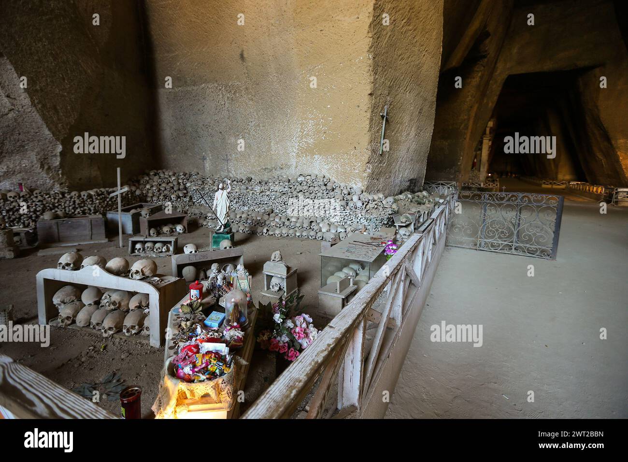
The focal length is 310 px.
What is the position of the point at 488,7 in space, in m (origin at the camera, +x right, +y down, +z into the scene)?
(7.03, -9.02, 12.62)

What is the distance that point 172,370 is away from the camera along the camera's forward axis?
216 centimetres

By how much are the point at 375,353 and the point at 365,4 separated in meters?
8.07

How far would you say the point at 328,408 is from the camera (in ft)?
8.38

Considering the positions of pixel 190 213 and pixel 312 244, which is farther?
pixel 190 213

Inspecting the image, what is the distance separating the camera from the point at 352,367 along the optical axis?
2035 mm

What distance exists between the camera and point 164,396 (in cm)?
213

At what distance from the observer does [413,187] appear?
1138cm

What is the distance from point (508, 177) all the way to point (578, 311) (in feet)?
113

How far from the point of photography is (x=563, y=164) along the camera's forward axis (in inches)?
837

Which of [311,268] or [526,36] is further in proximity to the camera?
[526,36]

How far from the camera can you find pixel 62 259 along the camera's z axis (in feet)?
13.6

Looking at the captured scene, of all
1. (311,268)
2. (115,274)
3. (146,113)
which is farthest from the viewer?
(146,113)

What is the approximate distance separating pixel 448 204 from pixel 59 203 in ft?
36.0

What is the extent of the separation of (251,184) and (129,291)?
711 cm

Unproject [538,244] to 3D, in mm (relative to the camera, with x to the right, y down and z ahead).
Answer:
(5997, 354, 8336)

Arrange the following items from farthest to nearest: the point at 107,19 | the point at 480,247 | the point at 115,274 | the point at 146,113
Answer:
the point at 146,113, the point at 107,19, the point at 480,247, the point at 115,274

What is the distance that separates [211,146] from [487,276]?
9914 millimetres

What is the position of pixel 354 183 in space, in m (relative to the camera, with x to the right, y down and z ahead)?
(1.13, -1.32, 8.78)

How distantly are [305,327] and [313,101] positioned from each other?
7.24 m

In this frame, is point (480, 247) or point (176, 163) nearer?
point (480, 247)

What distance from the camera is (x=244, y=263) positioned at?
7012 millimetres

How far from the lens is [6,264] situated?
6.48 meters
